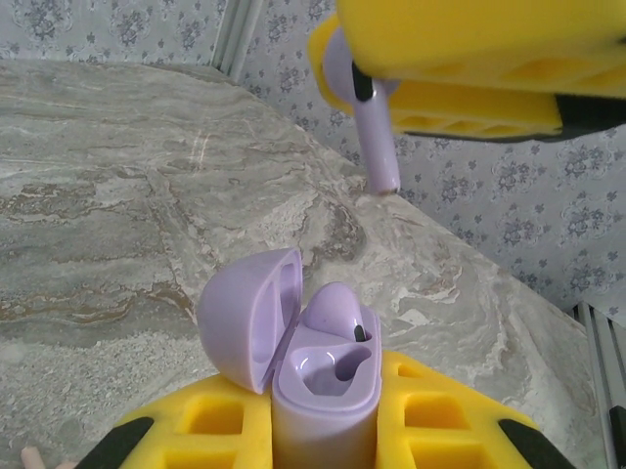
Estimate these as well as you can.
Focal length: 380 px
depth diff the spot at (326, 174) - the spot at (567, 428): 0.180 m
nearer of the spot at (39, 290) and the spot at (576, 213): The spot at (39, 290)
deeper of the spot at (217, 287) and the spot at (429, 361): The spot at (429, 361)
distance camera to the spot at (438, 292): 0.423 m
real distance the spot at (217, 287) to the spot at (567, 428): 0.407 m
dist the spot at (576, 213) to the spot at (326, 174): 0.351 m
